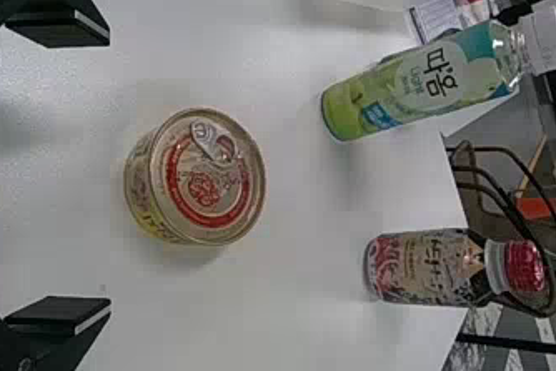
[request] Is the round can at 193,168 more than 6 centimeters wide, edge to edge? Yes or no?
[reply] Yes.
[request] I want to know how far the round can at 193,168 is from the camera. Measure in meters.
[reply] 0.193 meters.
